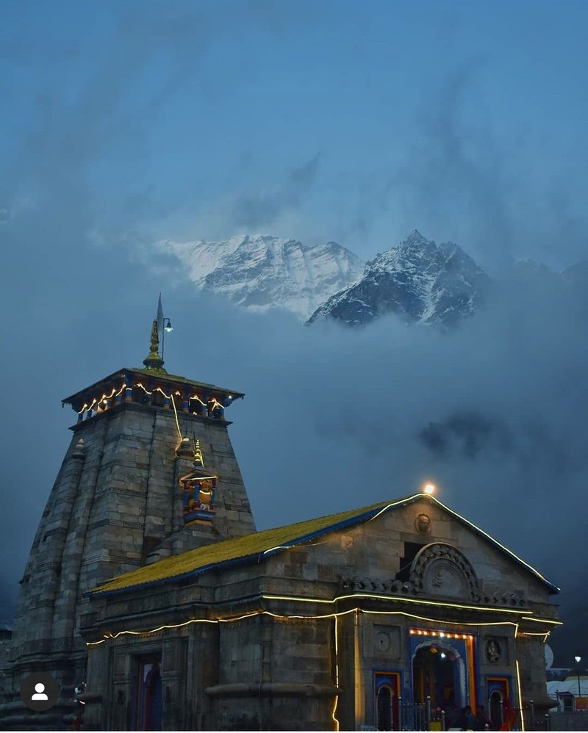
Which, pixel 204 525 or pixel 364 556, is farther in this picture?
pixel 204 525

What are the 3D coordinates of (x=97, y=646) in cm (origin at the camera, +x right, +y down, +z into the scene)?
(-929, 1325, 4109)

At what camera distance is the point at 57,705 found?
1875 inches

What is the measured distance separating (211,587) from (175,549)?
14.8 m

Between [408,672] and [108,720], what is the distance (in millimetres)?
14577

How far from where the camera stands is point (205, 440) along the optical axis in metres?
58.6

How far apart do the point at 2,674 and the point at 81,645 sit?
1526cm

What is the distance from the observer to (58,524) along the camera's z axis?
5375 cm

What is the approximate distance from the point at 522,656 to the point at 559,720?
9.29m

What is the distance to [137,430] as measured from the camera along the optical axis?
55.4 m

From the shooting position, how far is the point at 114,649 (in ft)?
131

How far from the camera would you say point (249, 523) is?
56.2 metres

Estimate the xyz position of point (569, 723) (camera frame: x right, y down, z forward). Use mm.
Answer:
(14601, 18968, 46125)

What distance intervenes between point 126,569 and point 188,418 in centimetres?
1233

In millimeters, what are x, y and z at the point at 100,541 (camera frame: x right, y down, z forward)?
(-11199, 10137, 50281)

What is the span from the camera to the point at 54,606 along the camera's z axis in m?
51.3

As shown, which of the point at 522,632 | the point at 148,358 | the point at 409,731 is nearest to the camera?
the point at 409,731

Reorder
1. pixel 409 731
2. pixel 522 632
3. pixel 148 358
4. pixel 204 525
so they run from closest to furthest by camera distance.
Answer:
pixel 409 731 → pixel 522 632 → pixel 204 525 → pixel 148 358

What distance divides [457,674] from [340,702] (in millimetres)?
5623

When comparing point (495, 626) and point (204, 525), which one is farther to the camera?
point (204, 525)

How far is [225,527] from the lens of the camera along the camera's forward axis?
179 ft

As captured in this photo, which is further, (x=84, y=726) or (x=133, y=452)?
(x=133, y=452)

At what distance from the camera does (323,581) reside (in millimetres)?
33812
